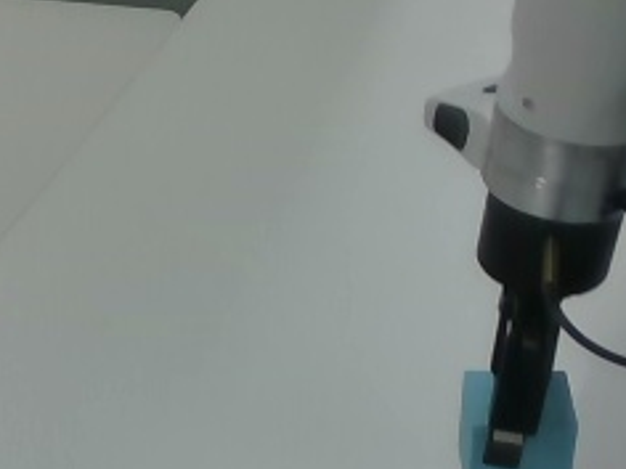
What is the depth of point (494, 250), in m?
0.898
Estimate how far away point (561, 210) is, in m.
0.851
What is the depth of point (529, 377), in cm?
89.0
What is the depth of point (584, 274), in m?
0.886
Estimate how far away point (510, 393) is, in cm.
89.6
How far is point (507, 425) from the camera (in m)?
0.907
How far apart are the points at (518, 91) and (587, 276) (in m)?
0.118
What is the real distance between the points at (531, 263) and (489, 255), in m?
0.028
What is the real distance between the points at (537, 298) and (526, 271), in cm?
1.7
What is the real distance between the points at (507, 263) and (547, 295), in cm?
2.8
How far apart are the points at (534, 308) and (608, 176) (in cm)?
9.3
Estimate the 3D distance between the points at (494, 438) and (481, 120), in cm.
18.7
